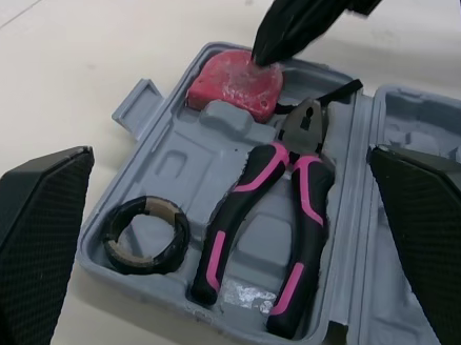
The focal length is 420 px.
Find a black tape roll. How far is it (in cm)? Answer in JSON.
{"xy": [166, 261], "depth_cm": 19.3}
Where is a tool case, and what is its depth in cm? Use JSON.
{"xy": [187, 158], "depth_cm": 25.0}
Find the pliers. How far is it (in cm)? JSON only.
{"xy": [298, 145], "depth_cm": 25.0}
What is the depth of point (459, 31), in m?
0.391
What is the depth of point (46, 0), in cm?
40.8
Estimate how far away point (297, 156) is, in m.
0.245
